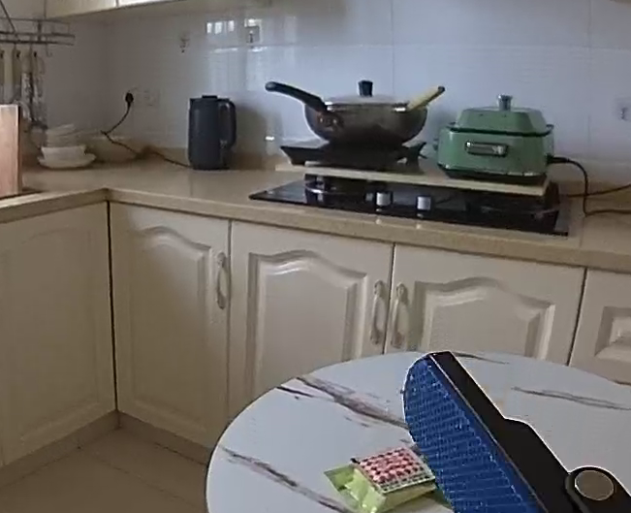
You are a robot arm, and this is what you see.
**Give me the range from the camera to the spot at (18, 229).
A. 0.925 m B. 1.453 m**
B.

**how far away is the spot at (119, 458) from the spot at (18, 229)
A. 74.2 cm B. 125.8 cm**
A.

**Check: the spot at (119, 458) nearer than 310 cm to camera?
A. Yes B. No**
A.

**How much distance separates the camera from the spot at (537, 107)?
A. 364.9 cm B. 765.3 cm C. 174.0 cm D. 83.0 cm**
C.

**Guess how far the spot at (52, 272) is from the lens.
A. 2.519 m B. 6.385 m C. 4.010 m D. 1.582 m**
D.

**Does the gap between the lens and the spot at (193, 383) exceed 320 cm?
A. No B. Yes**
A.

